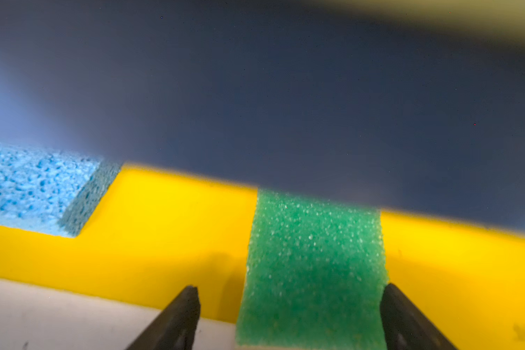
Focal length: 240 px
[request] If the blue sponge at (x=19, y=187) and the bright green sponge at (x=314, y=275) are sorted by x with reverse=False, which ends up last, the bright green sponge at (x=314, y=275) or the blue sponge at (x=19, y=187)?
[reply] the bright green sponge
[request] If the blue sponge at (x=19, y=187) must end up exactly halfway across the photo, which way does it travel, left or right?
[reply] right
